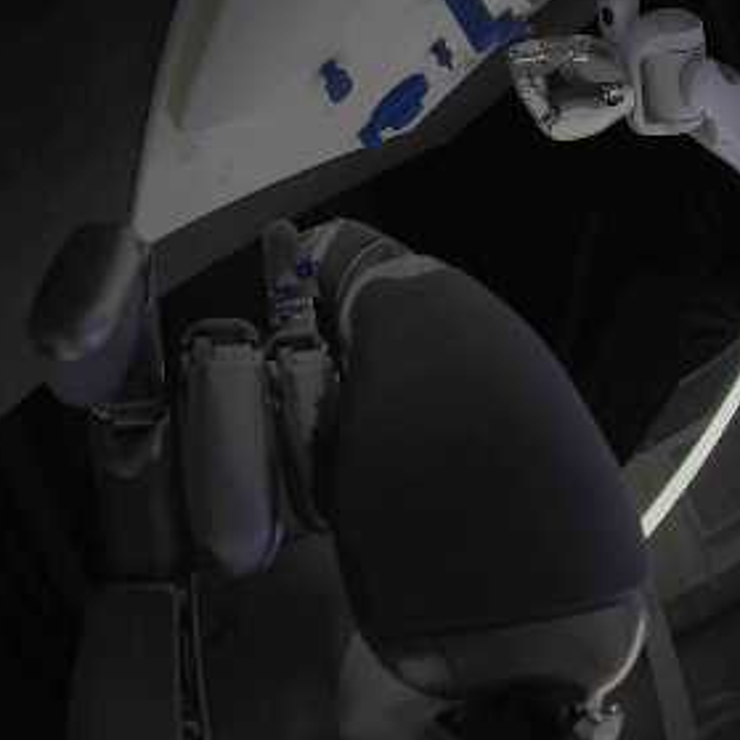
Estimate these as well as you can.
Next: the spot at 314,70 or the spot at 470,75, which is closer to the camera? It's the spot at 314,70.
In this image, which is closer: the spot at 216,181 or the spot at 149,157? That's the spot at 149,157.
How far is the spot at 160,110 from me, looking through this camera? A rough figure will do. It's 102 millimetres away.
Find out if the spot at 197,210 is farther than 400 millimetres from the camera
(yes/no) no
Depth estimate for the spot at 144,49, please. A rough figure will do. Approximately 81 millimetres.
